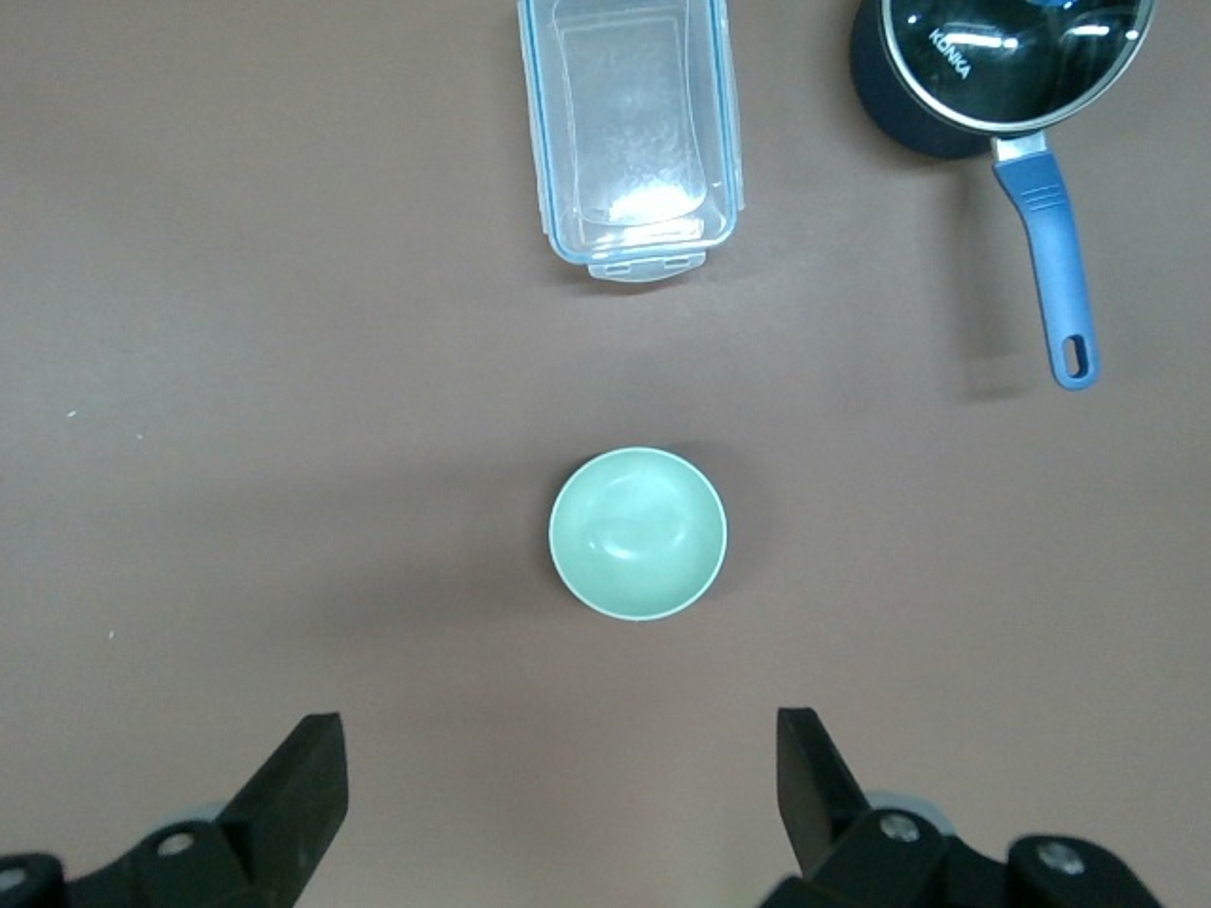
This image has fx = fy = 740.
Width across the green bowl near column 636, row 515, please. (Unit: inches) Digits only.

5.4

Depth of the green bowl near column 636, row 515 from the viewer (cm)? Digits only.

59.8

